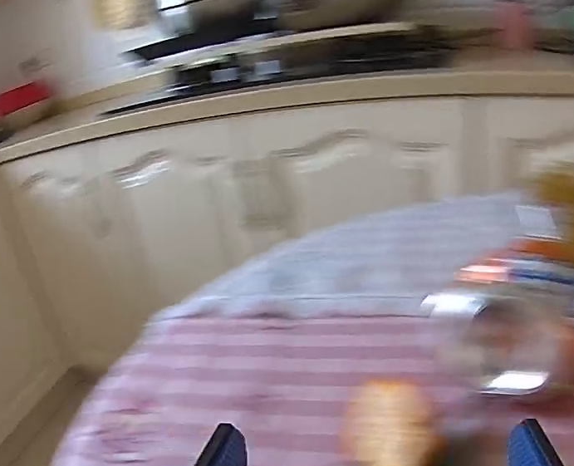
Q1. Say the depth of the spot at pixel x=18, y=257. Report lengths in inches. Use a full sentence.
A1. The depth of the spot at pixel x=18, y=257 is 52.7 in.

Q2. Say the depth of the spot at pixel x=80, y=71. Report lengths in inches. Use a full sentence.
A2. The depth of the spot at pixel x=80, y=71 is 68.8 in.

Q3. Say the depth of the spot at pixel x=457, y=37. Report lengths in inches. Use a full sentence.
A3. The depth of the spot at pixel x=457, y=37 is 46.6 in.

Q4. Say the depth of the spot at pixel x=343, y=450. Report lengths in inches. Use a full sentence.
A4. The depth of the spot at pixel x=343, y=450 is 8.9 in.

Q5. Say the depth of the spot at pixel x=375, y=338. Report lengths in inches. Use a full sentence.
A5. The depth of the spot at pixel x=375, y=338 is 12.0 in.

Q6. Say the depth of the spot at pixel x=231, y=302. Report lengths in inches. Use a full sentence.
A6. The depth of the spot at pixel x=231, y=302 is 14.8 in.

